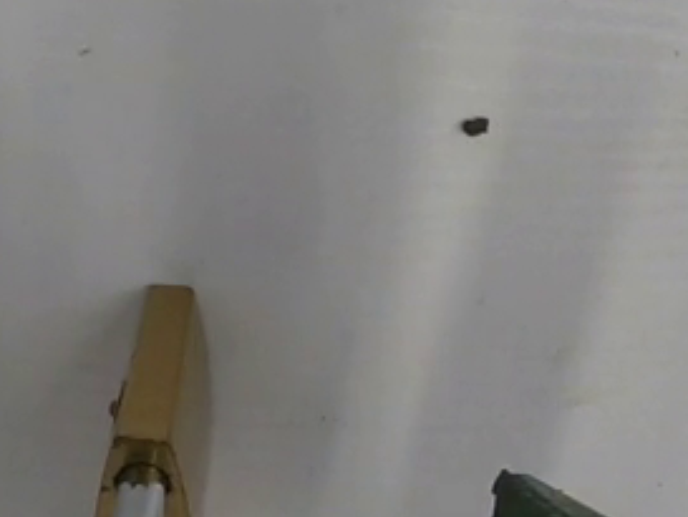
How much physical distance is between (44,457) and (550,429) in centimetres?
10.6

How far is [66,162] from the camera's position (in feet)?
0.575

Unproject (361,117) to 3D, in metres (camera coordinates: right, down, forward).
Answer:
(0.002, -0.024, 0.176)

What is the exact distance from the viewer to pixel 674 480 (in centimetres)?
21.5

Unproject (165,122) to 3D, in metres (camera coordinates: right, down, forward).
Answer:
(-0.031, -0.024, 0.174)

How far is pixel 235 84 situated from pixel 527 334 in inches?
2.91

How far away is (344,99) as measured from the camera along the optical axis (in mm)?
174

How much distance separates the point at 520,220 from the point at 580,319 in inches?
0.97

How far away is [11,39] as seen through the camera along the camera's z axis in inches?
6.51

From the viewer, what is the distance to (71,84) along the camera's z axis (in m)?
0.170

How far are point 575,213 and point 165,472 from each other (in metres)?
0.088

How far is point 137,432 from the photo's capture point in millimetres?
150

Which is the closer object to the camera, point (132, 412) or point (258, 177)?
point (132, 412)

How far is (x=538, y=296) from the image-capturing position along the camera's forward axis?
0.193m

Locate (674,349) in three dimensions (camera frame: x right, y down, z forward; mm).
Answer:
(63, 18, 200)

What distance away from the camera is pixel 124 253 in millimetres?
184

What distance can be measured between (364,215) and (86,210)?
0.051 metres

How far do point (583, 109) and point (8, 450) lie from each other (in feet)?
0.431

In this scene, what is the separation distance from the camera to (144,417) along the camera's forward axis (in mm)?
154

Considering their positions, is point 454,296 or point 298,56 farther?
point 454,296
